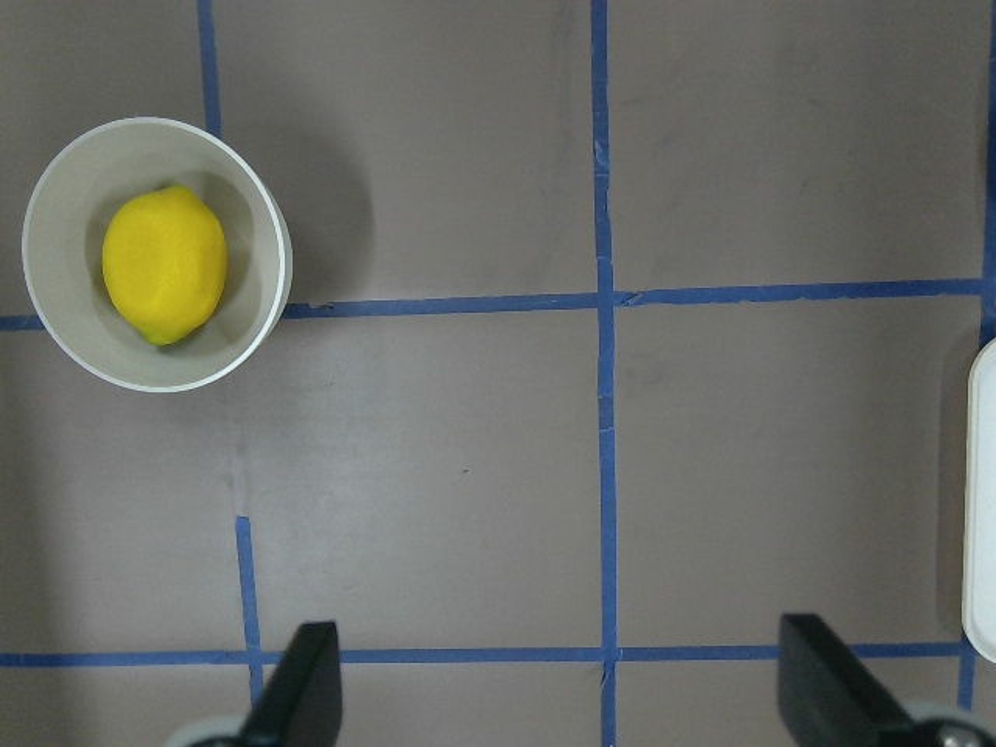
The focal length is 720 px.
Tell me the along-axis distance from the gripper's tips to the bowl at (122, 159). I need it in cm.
roughly 27.6 cm
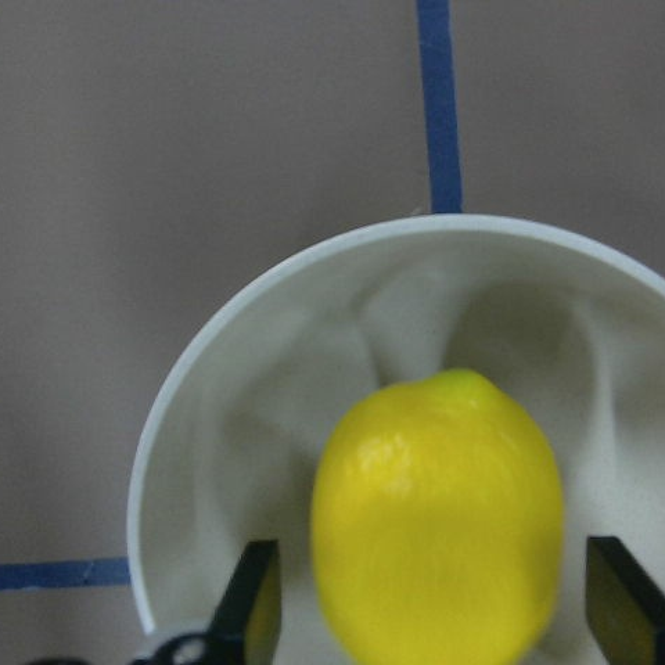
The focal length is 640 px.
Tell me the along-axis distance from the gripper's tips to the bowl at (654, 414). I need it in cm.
roughly 4.1 cm
